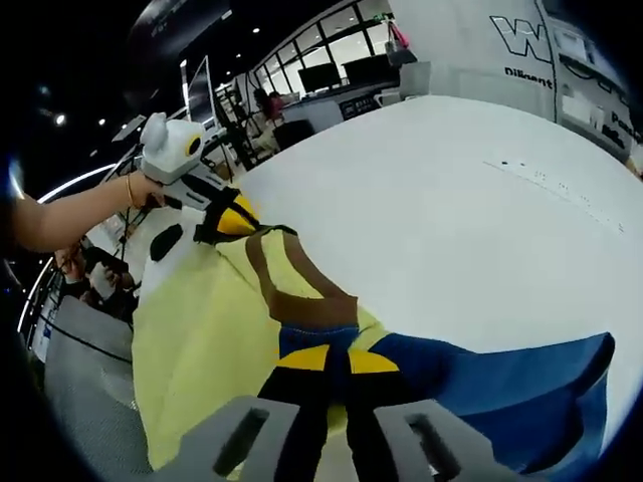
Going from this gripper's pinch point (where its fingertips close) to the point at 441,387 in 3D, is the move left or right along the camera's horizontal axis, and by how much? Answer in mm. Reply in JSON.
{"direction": "right", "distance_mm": 46}

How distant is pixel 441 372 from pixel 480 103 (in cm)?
86.9

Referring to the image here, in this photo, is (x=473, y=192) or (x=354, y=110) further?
(x=354, y=110)

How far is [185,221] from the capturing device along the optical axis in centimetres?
41.8

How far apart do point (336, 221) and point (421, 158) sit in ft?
0.572

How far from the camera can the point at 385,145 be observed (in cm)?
34.2

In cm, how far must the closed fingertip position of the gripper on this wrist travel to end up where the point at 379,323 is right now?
2.1

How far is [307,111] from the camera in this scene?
1.964m

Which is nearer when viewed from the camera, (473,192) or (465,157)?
(473,192)

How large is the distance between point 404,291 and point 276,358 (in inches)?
4.14

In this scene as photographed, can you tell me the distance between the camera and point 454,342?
11.0 centimetres

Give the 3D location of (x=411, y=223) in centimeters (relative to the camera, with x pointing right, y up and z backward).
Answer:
(7.4, 2.6, -19.2)

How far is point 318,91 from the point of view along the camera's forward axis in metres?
2.166

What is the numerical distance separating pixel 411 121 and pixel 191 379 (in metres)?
0.611

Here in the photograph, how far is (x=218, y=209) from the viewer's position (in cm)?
22.5

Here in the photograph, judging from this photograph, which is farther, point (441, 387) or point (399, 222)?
point (399, 222)

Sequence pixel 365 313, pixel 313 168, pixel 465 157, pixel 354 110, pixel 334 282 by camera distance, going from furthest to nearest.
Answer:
pixel 354 110 → pixel 313 168 → pixel 465 157 → pixel 334 282 → pixel 365 313

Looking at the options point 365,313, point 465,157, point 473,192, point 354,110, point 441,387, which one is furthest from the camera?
point 354,110

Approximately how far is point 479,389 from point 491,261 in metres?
0.101

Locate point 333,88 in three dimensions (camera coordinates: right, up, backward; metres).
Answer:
(-0.014, 2.114, -2.168)

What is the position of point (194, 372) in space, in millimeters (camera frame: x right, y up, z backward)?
(-127, -110, -138)

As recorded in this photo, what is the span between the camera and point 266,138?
9.093 ft

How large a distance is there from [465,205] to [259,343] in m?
0.231

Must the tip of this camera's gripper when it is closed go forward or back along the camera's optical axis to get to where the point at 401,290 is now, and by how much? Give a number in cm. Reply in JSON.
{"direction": "forward", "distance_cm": 2.1}

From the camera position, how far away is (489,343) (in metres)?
0.099

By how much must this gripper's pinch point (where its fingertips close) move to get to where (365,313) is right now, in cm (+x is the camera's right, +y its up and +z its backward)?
(1.0, 1.2, -1.4)

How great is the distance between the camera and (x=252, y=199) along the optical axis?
1.128ft
